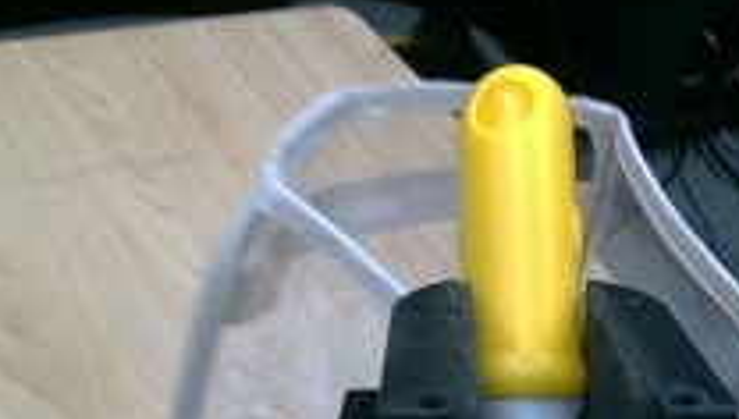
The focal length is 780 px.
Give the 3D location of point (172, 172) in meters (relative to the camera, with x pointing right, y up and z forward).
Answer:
(-0.126, 0.023, 0.526)

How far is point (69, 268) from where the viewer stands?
453 mm

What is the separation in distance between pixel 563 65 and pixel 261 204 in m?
1.596

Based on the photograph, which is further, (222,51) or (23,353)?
(222,51)

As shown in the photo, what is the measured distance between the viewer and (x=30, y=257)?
45.4 cm

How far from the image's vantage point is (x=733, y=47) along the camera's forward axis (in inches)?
70.97

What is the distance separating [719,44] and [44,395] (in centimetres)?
177.3

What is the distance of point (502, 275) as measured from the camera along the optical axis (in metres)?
0.110

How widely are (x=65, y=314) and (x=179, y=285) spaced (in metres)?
0.061

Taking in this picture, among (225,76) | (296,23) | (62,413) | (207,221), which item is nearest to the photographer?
(62,413)

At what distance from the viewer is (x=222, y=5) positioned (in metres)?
1.430

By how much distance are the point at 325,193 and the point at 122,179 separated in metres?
0.244

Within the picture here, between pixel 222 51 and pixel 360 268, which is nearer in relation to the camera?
pixel 360 268

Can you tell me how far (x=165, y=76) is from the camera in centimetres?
60.1

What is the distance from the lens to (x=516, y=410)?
9.5 cm

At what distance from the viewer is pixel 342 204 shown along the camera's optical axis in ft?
1.031

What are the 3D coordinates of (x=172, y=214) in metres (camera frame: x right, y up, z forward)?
(-0.120, -0.005, 0.497)

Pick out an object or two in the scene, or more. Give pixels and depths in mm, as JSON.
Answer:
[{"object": "yellow marker", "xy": [520, 239], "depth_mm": 112}]
